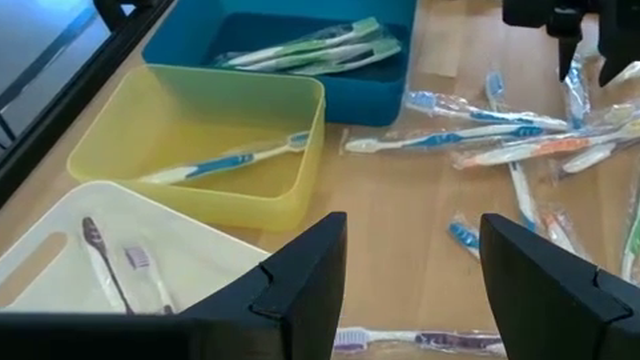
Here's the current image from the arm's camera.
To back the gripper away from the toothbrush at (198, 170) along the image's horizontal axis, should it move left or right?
right
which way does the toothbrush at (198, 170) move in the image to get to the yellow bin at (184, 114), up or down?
up
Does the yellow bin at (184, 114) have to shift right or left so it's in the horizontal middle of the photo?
right
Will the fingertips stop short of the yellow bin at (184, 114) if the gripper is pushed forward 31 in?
No.
